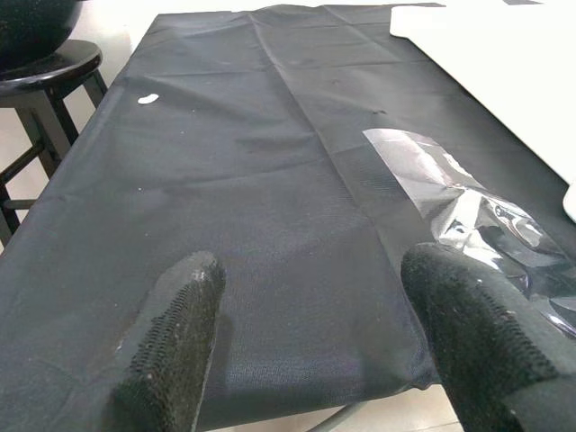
The point at (373, 208) or the point at (174, 291): which one is nearer the camera?
A. the point at (373, 208)
B. the point at (174, 291)
Answer:
B. the point at (174, 291)
The point at (160, 99) or the point at (328, 391): which one is nearer the camera?
A. the point at (328, 391)
B. the point at (160, 99)
Answer:
A. the point at (328, 391)
The point at (480, 298) or the point at (228, 172): which one is nearer the camera?
A. the point at (480, 298)
B. the point at (228, 172)
Answer:
A. the point at (480, 298)
distance from the point at (160, 99) to the point at (176, 292)?
A. 69.7 centimeters
B. 34.0 centimeters
Answer:
B. 34.0 centimeters
Quick one: depth of the point at (176, 292)?
A. 4.7 centimeters
B. 7.8 centimeters
C. 12.8 centimeters
D. 21.2 centimeters
Answer:
B. 7.8 centimeters
